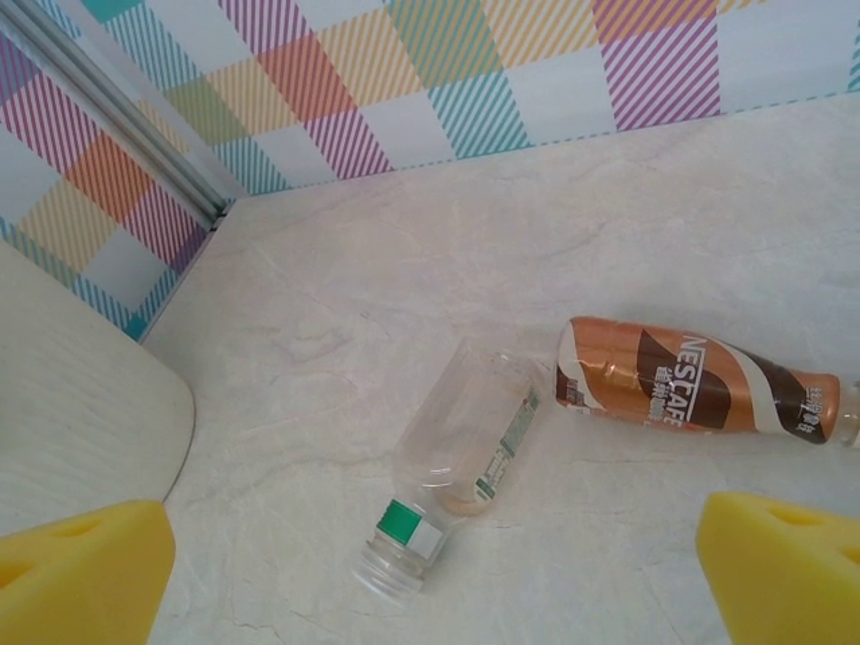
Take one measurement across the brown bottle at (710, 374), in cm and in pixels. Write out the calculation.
True size: about 4.8 cm
Endpoints: (701, 430), (716, 339)
Apparent size = sqrt((716 - 701)^2 + (430 - 339)^2) = 92 px
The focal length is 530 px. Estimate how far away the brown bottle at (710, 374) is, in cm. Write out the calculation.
Distance = focal length * true size / apparent size = 530 * 4.8 / 92 = 27.7 cm
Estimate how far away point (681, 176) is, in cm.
42.4
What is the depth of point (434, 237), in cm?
51.9
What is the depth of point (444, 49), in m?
0.495
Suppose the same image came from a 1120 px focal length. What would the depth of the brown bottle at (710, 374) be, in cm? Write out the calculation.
Distance = focal length * true size / apparent size = 1120 * 4.8 / 92 = 58.4 cm
